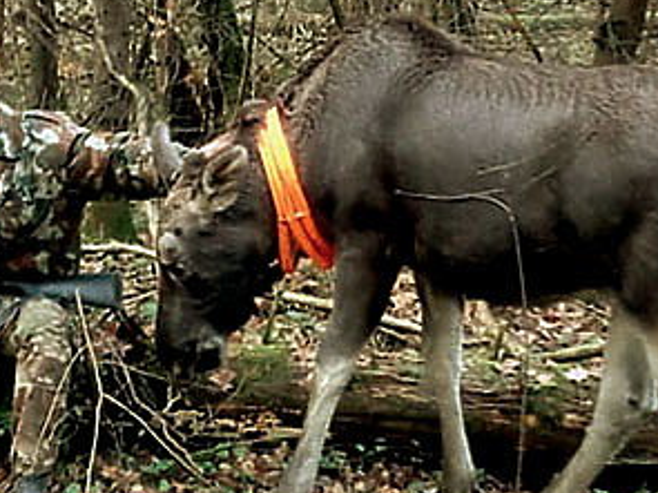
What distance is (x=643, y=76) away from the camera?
452 cm

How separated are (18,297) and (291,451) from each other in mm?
1627

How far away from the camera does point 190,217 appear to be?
5189 millimetres

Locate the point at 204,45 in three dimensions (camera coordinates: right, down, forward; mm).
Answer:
(-939, -1510, 8522)

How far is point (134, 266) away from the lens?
751 cm

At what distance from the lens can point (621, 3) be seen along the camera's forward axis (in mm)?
10207

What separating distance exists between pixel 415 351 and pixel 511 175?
90.1 inches

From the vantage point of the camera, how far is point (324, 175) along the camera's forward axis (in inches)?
196

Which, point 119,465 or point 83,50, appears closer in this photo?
point 119,465

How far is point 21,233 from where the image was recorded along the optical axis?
226 inches

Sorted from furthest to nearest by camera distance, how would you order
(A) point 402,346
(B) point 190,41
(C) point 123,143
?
(B) point 190,41, (A) point 402,346, (C) point 123,143

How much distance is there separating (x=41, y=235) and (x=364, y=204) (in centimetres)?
185

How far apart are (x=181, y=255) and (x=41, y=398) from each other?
1.02m

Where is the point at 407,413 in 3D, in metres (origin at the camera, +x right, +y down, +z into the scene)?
(0.39, 0.85, 5.90)

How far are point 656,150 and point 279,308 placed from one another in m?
3.32

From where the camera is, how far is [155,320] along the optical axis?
19.9 ft

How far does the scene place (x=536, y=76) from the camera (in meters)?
4.76

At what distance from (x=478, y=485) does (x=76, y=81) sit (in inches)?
192

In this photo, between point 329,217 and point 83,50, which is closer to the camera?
point 329,217

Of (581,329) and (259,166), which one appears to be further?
(581,329)

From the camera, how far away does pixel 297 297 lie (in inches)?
281

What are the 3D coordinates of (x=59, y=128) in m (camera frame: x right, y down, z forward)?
(-1.39, -0.61, 5.79)

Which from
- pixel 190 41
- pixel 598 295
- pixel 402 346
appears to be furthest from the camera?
pixel 190 41
